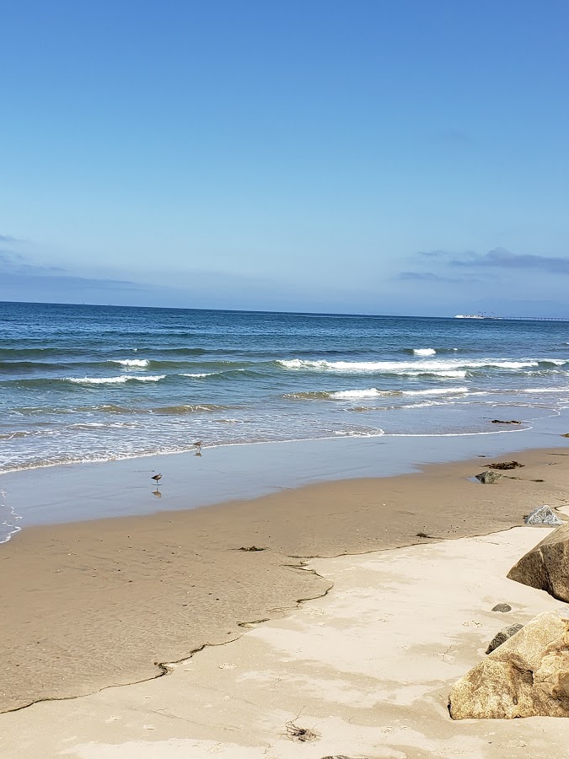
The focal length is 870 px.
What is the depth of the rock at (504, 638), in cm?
542.2
